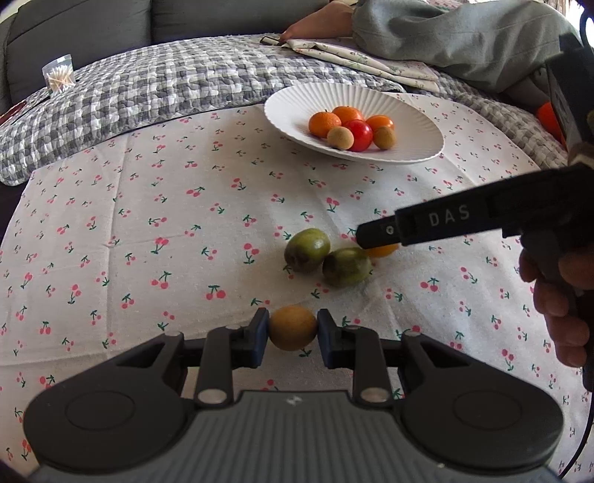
Depth estimate for the red tomato near (362,131), please. [m] Leave out the unit.
Answer: 0.272
So how far away from us is the cherry-print cloth near (166,227) in this picture in m? Leave out the unit.
Answer: 0.221
Would you mind estimating how wide the green fruit near (306,250) is in m? Leave out the unit.
Answer: 0.034
